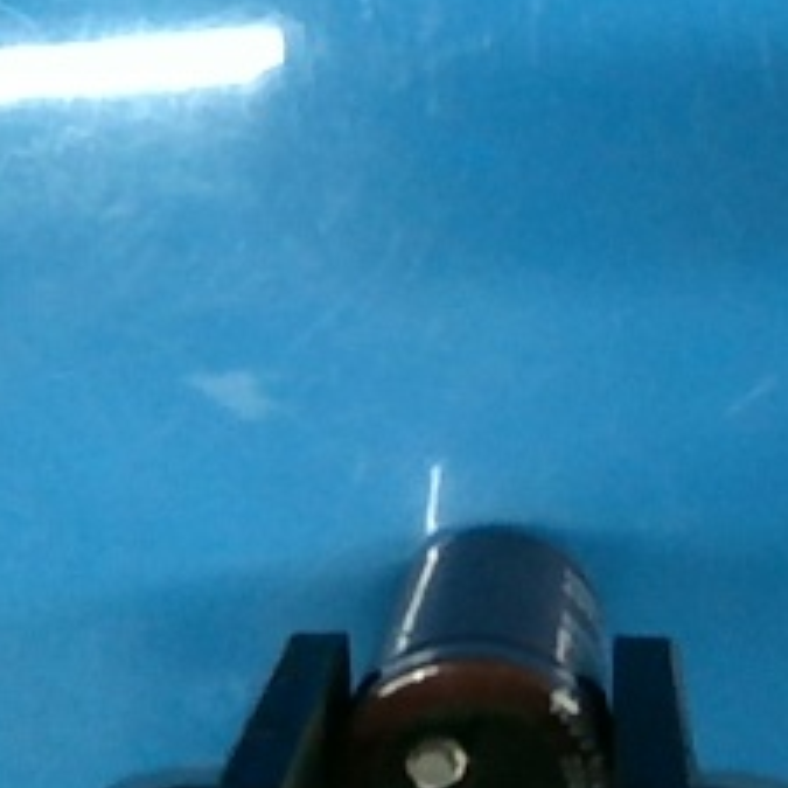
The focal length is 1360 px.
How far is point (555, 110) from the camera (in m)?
0.181
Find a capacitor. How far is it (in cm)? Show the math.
Pixel: (471, 723)
Endpoints: (348, 726), (611, 726)
Size in pixels = 611 − 348 = 263 px
Physical size ≈ 2.7 cm
Depth = focal length × physical size ÷ size in pixels = 1360 × 2.7 ÷ 263 = 14.0 cm
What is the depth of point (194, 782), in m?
0.127
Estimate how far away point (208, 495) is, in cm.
18.5
